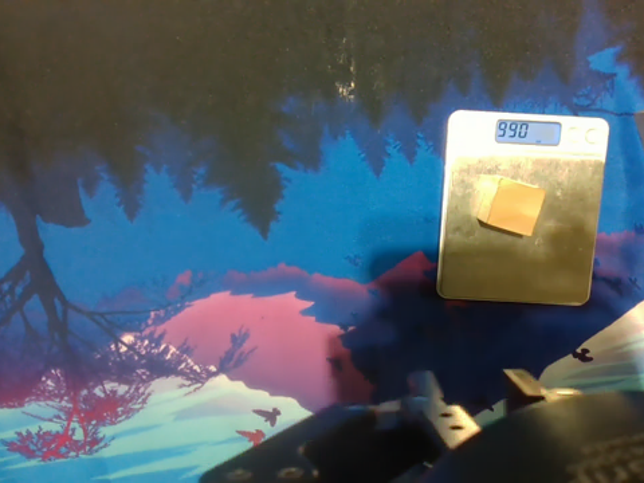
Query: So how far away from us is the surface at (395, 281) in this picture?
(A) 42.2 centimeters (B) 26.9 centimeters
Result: (A) 42.2 centimeters
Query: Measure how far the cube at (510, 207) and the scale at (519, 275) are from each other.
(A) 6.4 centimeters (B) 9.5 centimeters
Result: (A) 6.4 centimeters
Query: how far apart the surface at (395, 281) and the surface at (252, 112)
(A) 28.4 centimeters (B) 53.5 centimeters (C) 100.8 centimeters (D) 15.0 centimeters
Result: (D) 15.0 centimeters
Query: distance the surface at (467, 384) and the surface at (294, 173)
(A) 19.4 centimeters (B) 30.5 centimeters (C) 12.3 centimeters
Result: (A) 19.4 centimeters
